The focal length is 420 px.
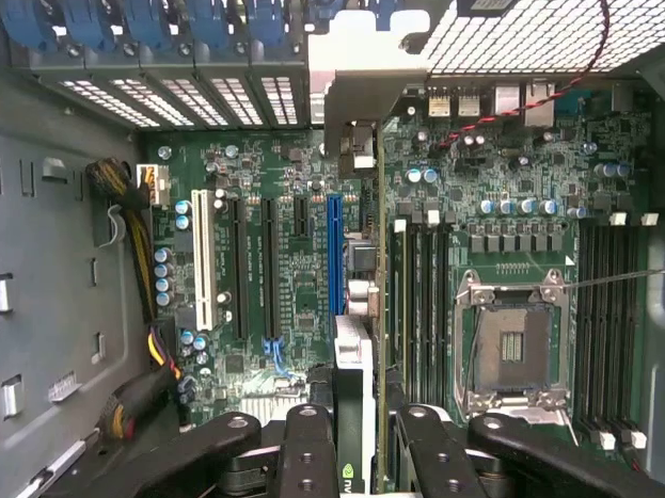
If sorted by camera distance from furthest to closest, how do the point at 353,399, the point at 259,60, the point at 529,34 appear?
the point at 529,34 → the point at 259,60 → the point at 353,399

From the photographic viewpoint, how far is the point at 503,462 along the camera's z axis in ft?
0.306

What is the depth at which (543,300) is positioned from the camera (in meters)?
0.272

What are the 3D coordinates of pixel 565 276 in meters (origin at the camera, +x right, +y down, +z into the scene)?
(0.153, 0.018, 0.276)

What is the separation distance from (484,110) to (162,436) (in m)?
0.269

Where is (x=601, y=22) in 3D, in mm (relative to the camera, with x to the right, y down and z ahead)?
(110, -92, 172)

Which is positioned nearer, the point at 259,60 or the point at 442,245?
the point at 259,60

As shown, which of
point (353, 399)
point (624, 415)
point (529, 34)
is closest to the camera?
point (353, 399)

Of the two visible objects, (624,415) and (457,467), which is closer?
(457,467)

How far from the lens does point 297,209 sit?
26.0 cm

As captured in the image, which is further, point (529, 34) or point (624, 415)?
point (624, 415)

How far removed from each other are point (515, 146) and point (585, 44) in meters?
0.083

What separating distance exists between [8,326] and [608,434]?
33.3cm

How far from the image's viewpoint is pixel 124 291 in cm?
24.2

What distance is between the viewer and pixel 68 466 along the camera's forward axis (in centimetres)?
17.8

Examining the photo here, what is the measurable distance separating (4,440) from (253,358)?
0.142 metres

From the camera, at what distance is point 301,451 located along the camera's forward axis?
0.283 feet

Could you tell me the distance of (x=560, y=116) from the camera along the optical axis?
27.0cm

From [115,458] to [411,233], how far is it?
0.195m

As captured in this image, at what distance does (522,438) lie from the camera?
9.3cm

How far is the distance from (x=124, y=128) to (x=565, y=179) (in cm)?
27.6

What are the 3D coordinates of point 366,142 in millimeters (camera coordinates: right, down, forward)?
(11, -34, 134)

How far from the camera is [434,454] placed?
85mm
